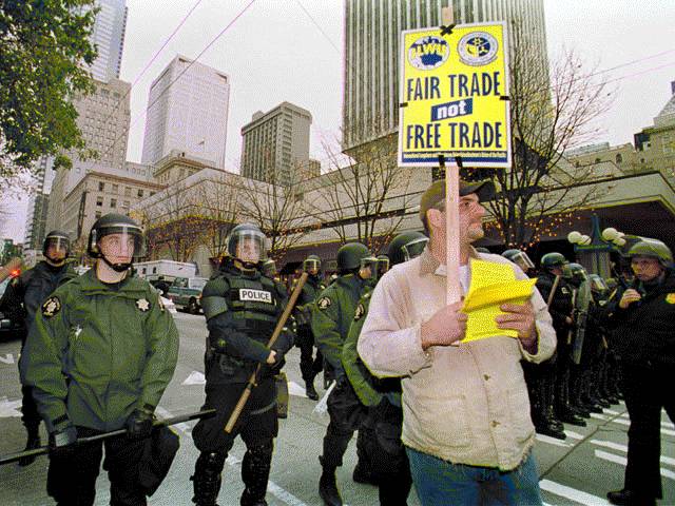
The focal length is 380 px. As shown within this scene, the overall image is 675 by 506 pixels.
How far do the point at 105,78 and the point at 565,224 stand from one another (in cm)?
8116

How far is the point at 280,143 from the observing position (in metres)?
27.9

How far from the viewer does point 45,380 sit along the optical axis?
212 cm

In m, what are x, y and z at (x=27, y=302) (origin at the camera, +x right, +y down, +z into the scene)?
(-3.48, 0.55, 4.24)

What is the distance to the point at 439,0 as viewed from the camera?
14.3 meters

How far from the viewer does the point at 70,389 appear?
226 cm

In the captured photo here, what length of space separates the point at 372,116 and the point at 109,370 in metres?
17.5

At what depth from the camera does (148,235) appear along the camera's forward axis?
39.3 meters

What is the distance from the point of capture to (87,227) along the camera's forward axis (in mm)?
75688

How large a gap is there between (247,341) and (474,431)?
1849 mm

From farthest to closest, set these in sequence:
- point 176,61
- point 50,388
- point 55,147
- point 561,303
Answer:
1. point 176,61
2. point 55,147
3. point 561,303
4. point 50,388

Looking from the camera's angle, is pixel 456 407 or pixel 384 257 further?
pixel 384 257

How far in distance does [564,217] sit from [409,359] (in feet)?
58.6

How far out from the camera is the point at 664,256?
11.4 ft

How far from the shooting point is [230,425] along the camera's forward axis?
271cm

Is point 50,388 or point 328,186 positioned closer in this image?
point 50,388

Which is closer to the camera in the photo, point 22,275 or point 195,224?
point 22,275

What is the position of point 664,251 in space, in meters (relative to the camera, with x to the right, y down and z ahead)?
(3.01, -0.01, 3.47)

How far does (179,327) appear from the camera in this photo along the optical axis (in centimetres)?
1409

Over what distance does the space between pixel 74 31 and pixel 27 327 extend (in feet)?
25.5

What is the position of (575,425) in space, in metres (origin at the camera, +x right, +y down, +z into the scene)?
(3.47, 2.52, 5.51)

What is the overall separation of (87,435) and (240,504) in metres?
1.32

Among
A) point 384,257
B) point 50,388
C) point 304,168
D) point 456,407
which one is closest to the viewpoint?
point 456,407
